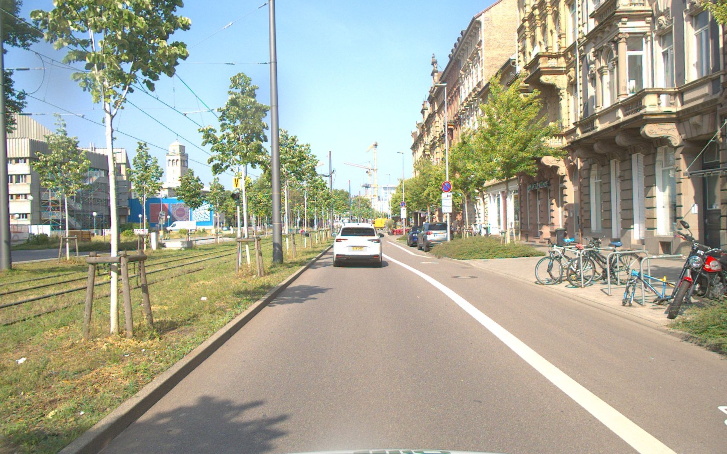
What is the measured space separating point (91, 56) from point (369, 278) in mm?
11029

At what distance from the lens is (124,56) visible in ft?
25.0

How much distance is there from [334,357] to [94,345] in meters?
2.95

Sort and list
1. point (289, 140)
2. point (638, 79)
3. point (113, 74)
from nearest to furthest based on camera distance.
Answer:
1. point (113, 74)
2. point (638, 79)
3. point (289, 140)

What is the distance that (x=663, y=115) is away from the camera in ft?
68.2

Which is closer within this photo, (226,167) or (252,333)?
(252,333)

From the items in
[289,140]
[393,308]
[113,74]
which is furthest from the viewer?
[289,140]

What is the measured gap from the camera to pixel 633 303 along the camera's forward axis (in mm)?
11148

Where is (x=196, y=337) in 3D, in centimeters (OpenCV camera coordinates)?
(-222, 139, 784)

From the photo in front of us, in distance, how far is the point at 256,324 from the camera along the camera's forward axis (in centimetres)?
944

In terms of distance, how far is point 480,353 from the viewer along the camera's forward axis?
7.34 meters

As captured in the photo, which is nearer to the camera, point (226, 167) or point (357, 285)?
point (357, 285)

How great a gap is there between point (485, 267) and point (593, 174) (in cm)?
1103

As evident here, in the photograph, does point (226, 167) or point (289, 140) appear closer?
point (226, 167)

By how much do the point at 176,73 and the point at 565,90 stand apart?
2856 cm

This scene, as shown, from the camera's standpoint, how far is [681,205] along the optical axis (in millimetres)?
21088

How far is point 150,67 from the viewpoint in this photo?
797 centimetres

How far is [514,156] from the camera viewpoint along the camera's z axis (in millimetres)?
27682

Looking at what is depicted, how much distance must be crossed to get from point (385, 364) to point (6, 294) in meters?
12.8

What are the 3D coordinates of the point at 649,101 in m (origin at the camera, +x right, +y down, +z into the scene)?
(9.57, -3.98, 20.89)

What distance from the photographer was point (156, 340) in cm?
767

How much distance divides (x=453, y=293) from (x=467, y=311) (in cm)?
276

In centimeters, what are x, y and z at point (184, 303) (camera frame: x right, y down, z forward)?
(-362, 149, 1193)
